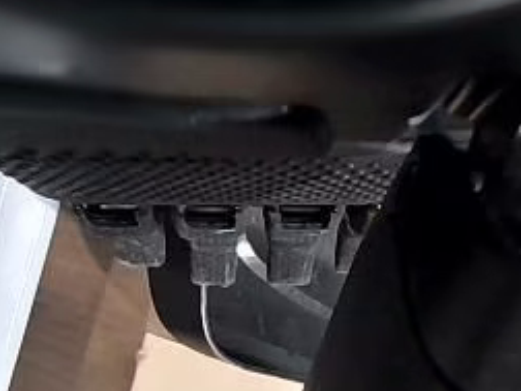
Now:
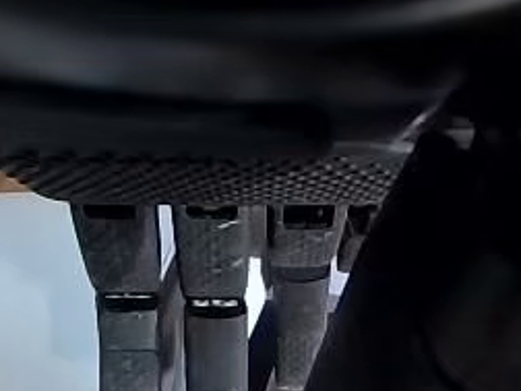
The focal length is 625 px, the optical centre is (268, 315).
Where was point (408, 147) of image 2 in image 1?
on the gripper
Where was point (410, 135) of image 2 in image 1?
on the gripper
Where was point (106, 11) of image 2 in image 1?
on the gripper
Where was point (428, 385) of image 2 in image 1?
on the gripper
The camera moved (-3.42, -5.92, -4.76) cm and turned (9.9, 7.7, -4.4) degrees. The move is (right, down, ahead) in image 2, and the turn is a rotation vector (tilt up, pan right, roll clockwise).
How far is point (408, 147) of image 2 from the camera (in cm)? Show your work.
Match in image 1: it moves with the camera, so can't triangulate
Depth ~ 6.5 cm
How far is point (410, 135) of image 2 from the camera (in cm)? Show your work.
Match in image 1: it moves with the camera, so can't triangulate
Depth ~ 6.2 cm
